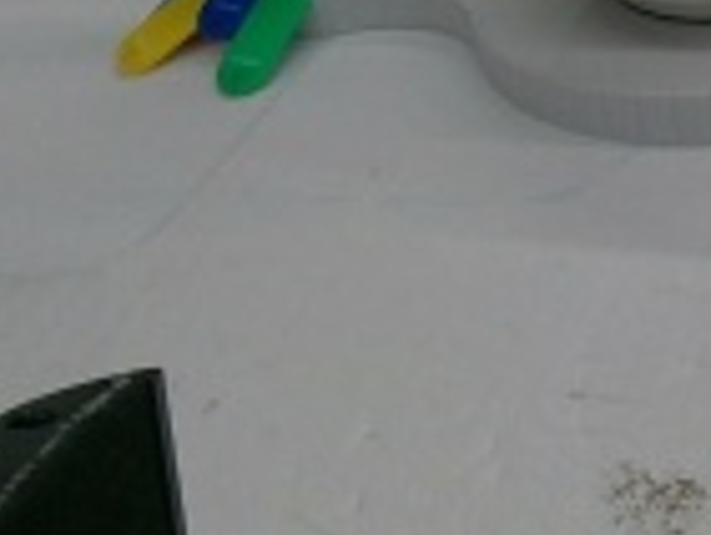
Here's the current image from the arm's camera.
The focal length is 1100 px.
**Pixel x=390, y=492 is less than 10 centimeters from camera, true? Return a boolean.**
false

**Tell me which of pixel x=173, y=164 and pixel x=602, y=421 sits nearer to the lens.**
pixel x=602, y=421

**From this vantage point, how far off is pixel x=410, y=295?**
around 26.4 centimeters

**What depth would a depth sensor at the camera report for pixel x=168, y=350?**
around 27.8 centimeters

**From this vantage point, how far off is pixel x=274, y=189?**
around 32.2 centimeters

